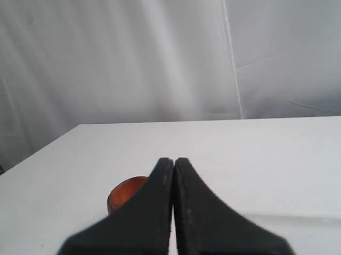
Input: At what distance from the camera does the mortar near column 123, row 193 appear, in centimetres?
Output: 49.6 centimetres
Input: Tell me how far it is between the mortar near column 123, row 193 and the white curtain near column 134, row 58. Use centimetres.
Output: 61.5 centimetres
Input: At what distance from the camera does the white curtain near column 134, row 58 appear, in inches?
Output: 39.0 inches
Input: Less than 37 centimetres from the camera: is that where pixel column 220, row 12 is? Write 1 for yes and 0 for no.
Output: 0
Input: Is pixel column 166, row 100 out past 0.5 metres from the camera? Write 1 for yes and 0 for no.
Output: 1
